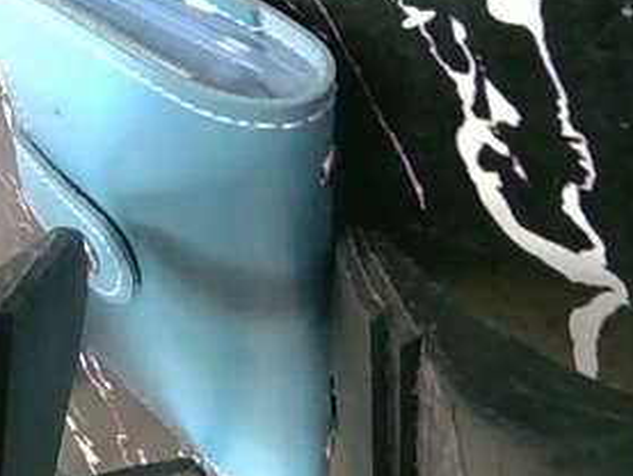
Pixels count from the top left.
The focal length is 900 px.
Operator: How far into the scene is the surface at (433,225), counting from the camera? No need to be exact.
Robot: Looks like 0.14m.
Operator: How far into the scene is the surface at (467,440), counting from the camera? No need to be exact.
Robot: Looks like 0.07m.
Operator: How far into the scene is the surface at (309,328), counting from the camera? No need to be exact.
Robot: Looks like 0.15m.
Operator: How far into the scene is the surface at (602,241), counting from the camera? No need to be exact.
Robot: Looks like 0.12m.
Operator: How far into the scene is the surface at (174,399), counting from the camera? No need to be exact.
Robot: Looks like 0.18m.
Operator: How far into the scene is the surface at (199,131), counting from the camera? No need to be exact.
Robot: Looks like 0.12m.
